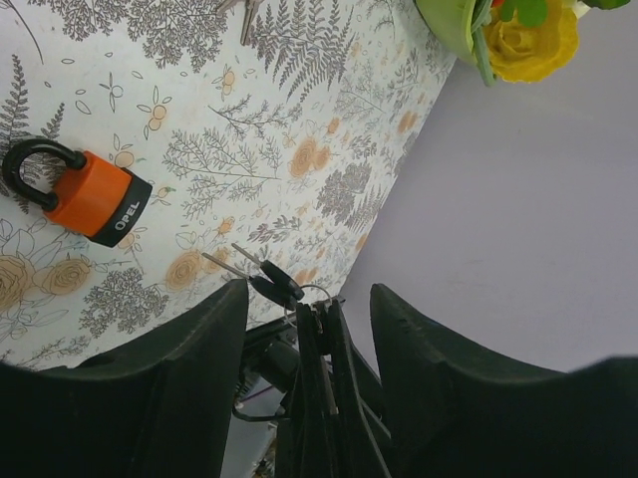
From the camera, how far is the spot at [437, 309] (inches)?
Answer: 30.1 inches
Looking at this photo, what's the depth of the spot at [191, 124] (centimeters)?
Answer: 26.8 centimeters
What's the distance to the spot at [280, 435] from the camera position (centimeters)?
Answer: 19.7 centimeters
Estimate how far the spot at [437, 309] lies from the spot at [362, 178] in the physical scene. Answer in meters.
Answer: 0.330 meters
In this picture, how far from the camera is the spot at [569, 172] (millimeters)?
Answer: 657 millimeters
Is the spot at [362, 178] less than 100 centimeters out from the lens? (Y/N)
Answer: Y
